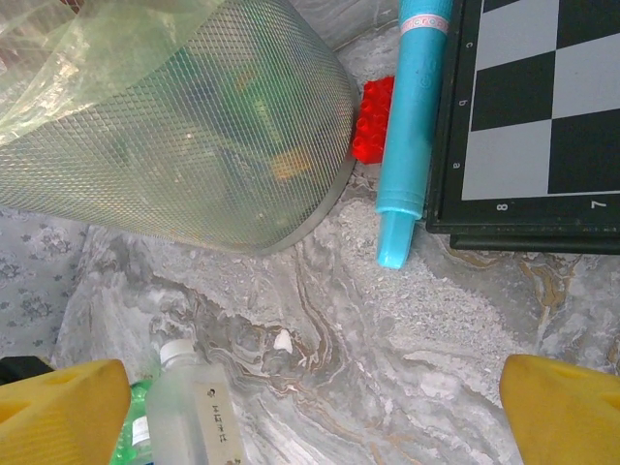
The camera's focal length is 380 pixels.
Operator: Of the right or left border of the picture, which does the white-capped bottle at (188, 411) sit away from?
Robot: Right
Operator: Sorting the image centre and the bin at (195, 126) by x ascending, which comes first, the object or the centre?
Robot: The object
Operator: Someone facing the camera is told to glance toward the white-capped bottle at (188, 411). With 12 o'clock straight ahead, should they glance nearer 9 o'clock or 3 o'clock?
Robot: 3 o'clock
